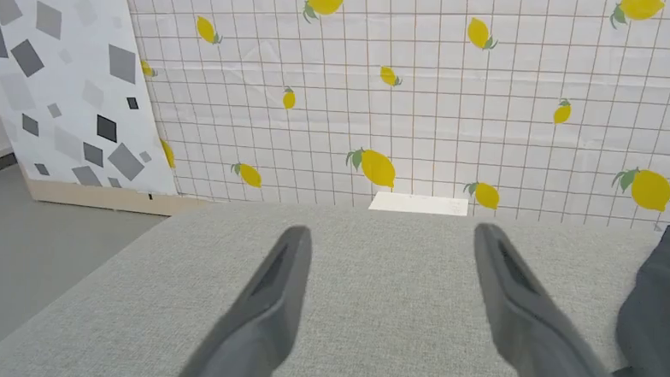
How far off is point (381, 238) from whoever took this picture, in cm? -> About 41.8 centimeters from the camera.
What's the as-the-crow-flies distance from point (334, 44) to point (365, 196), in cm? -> Just about 36.7 centimeters.
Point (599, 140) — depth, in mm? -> Depth: 831 millimeters.
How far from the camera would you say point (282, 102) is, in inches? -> Estimated at 40.4 inches.
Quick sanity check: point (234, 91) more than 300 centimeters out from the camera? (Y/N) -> N
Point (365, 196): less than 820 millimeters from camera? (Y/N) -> N
